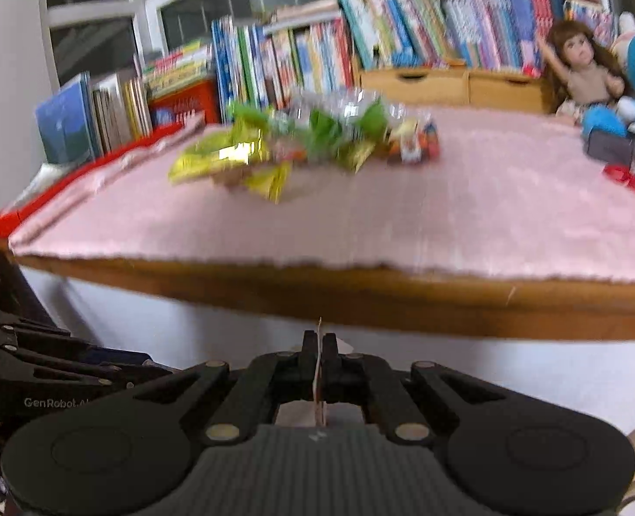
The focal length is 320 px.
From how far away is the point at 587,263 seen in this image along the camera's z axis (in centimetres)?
15.1

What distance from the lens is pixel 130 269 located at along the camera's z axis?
0.26m

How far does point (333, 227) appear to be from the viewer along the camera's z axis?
0.762ft

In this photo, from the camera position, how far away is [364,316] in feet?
0.66

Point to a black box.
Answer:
[609,147]

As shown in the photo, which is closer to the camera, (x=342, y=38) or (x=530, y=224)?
(x=530, y=224)

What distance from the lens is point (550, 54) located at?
0.41 meters

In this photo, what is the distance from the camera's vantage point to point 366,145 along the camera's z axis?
0.32 m

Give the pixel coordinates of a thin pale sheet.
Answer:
(318,388)

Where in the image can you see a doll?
(584,66)

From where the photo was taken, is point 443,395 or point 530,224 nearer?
point 443,395

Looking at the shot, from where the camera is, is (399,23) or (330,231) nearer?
(330,231)

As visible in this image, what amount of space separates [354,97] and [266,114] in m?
0.12

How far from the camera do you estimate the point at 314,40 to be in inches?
26.07

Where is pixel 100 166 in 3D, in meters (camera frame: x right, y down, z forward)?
(-0.438, -0.186, 0.531)

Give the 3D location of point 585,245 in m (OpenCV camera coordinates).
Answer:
(0.183, -0.010, 0.166)

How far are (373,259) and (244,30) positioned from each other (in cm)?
77.7

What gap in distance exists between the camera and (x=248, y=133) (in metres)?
0.39

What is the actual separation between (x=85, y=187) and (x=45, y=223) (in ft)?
0.43

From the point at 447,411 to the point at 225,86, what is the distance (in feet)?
2.88
